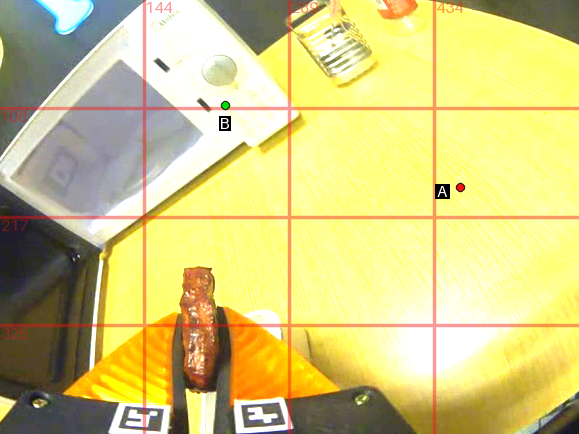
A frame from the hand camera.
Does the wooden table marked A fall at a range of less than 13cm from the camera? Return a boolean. False
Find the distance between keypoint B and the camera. Relative to the camera, keypoint B sits at a depth of 35.3cm.
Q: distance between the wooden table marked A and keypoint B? Between the wooden table marked A and keypoint B, the distance is 26.1cm.
